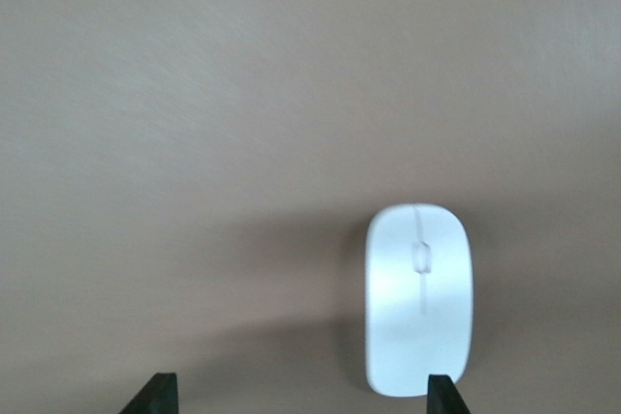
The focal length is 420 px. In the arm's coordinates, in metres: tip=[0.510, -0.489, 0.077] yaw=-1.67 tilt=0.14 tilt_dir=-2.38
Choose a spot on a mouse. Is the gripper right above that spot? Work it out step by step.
Mouse: pixel (419, 309)
Going straight down, the gripper lands at: (296, 309)
Offset right in the picture ≈ 0.066 m
Offset up in the picture ≈ 0.003 m
Picture right, in the arm's axes = (cos(yaw), sin(yaw)) = (cos(-1.67), sin(-1.67)) = (-0.099, -0.995)
Picture up, in the arm's axes = (-sin(yaw), cos(yaw)) = (0.995, -0.099)
Move = offset right × picture right + offset up × picture up = 0.066 × (-0.099, -0.995) + 0.003 × (0.995, -0.099) = (-0.004, -0.066) m
New position = tip + move = (0.510, -0.489) + (-0.004, -0.066) = (0.506, -0.555) m
Distance to move = √((-0.004)² + (-0.066)²) = 0.066 m
Lined up (within 0.02 m)? 0.066 ≥ 0.02, so no
